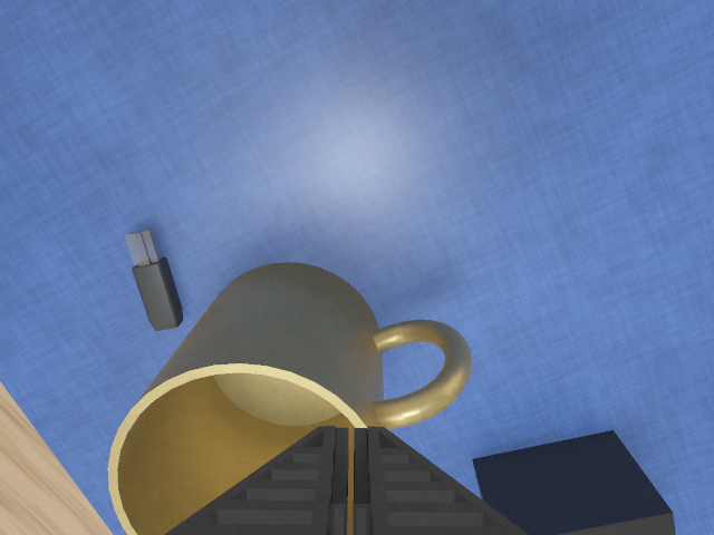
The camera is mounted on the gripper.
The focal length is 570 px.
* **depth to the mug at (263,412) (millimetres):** 286
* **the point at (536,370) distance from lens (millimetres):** 280
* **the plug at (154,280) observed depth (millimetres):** 258
